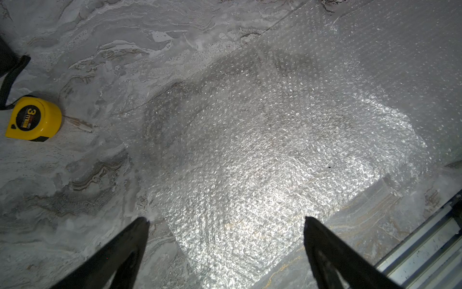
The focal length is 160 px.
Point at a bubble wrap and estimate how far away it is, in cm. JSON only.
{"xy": [273, 135], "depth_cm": 27.1}
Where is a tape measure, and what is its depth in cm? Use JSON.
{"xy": [41, 121], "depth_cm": 22.7}
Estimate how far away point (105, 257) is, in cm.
6.5
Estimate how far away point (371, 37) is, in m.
0.313
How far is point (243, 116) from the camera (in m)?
0.273
